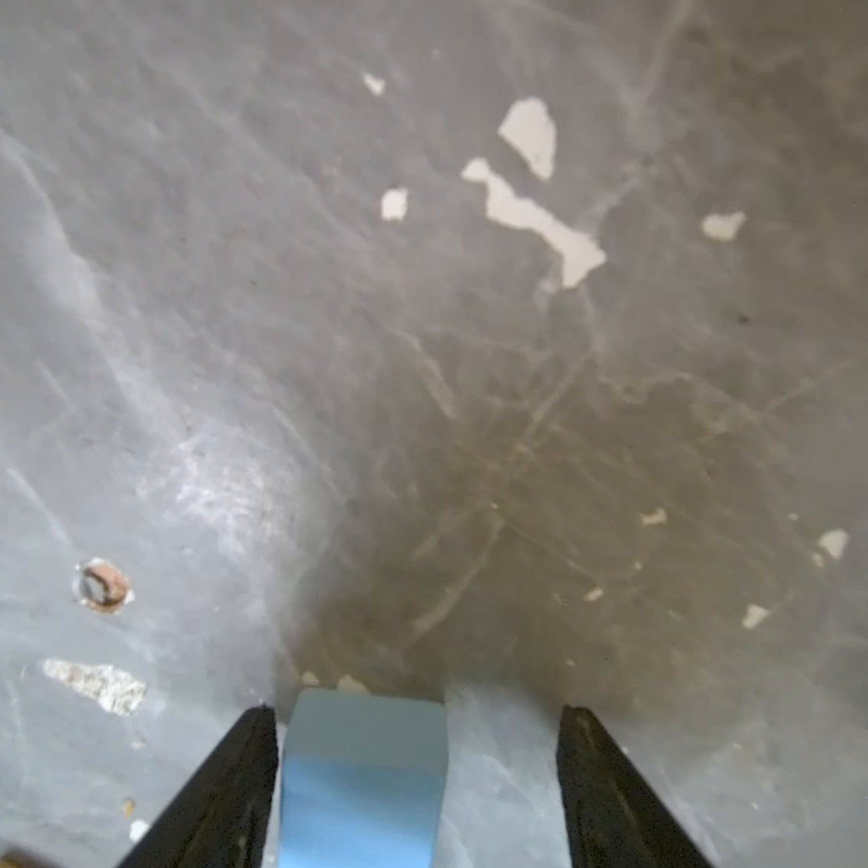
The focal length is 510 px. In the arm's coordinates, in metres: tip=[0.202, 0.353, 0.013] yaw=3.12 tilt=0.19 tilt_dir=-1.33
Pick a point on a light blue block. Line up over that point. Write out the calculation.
Light blue block: pixel (362, 782)
Going straight down, the gripper lands at: (410, 737)
Gap right in the picture ≈ -0.007 m
Gap up in the picture ≈ 0.001 m
Picture right, in the arm's axes = (cos(yaw), sin(yaw)) = (cos(3.12), sin(3.12)) = (-1.000, 0.022)
Picture up, in the arm's axes = (-sin(yaw), cos(yaw)) = (-0.022, -1.000)
Move = gap right · picture right + gap up · picture up = -0.007 · (-1.000, 0.022) + 0.001 · (-0.022, -1.000) = (0.007, -0.001) m
New position = tip + move = (0.202, 0.353) + (0.007, -0.001) = (0.209, 0.352) m
Length of the move = √(0.007² + (-0.001)²) = 0.007 m
Already lined up (within 0.02 m)? 0.007 < 0.02, so yes
